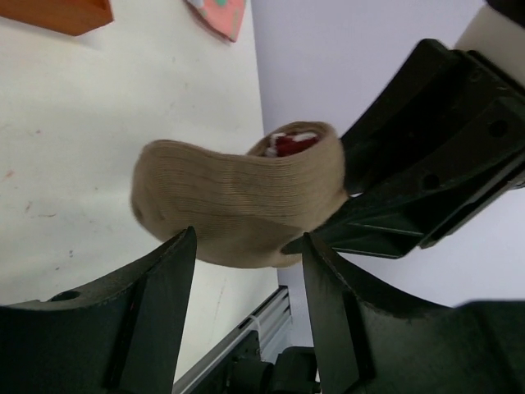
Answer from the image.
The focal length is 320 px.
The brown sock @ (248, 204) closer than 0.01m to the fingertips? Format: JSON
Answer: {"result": false}
